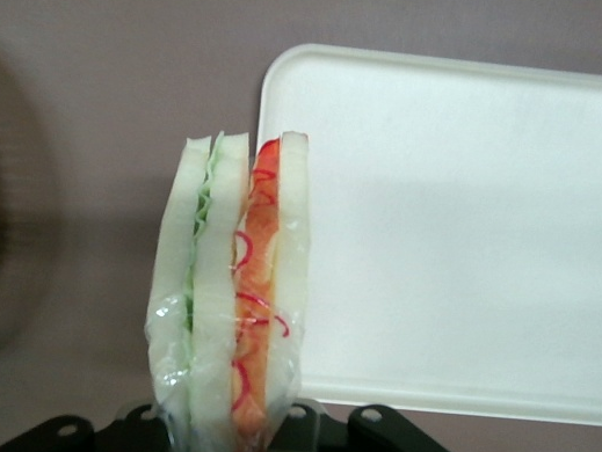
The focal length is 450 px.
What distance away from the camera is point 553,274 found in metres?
0.355

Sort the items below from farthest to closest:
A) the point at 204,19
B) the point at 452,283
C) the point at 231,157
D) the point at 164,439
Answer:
the point at 452,283 → the point at 204,19 → the point at 231,157 → the point at 164,439

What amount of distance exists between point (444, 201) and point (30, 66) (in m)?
0.311

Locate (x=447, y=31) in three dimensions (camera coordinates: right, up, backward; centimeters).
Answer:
(10.1, 13.5, -31.7)

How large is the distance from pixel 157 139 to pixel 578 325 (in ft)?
1.163

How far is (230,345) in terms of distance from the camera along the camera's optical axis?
130 millimetres

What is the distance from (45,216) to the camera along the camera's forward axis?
0.324 m

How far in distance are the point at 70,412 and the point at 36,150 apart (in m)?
0.211

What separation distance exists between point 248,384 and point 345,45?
25.9 centimetres

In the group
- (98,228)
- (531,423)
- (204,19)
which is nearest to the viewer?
(204,19)

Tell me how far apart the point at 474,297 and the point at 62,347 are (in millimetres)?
326

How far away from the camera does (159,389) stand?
0.395 feet

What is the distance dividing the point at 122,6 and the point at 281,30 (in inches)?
4.32

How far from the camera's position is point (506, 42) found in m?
0.320

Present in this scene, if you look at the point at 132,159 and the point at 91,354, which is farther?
the point at 91,354

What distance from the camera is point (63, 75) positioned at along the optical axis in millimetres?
307

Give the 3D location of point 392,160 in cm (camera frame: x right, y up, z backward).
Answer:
(6.6, 4.7, -33.0)

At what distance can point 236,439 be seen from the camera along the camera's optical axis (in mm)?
119

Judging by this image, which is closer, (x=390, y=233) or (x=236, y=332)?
(x=236, y=332)

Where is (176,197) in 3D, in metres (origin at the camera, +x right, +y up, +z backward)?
(-0.045, 0.010, -0.161)

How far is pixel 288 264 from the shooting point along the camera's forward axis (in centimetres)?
14.3

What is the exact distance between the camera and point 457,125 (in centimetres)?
32.8

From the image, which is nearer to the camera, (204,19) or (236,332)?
(236,332)
